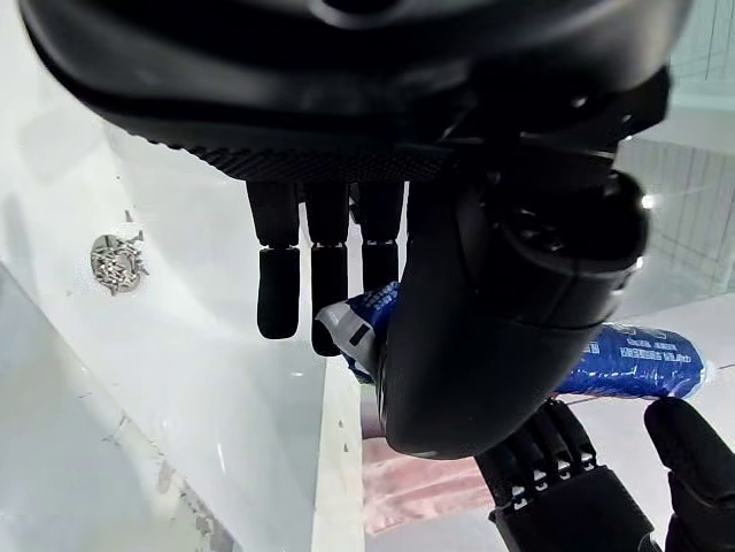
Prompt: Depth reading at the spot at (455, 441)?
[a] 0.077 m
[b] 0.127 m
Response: [a] 0.077 m

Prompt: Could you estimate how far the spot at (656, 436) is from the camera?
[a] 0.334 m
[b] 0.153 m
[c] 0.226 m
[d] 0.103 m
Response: [b] 0.153 m

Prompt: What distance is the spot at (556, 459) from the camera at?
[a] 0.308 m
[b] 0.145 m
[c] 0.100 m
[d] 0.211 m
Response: [d] 0.211 m

